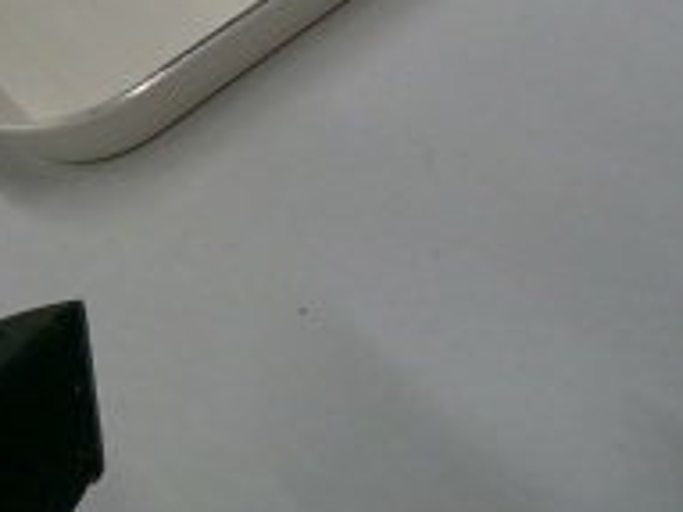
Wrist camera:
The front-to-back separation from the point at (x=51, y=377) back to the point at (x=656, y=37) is 9 centimetres.
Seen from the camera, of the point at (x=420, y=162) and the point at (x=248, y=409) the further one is the point at (x=420, y=162).
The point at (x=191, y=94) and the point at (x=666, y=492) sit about 13 centimetres from each other.
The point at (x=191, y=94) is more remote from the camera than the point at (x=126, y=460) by 4 centimetres.
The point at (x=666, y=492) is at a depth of 11 centimetres.
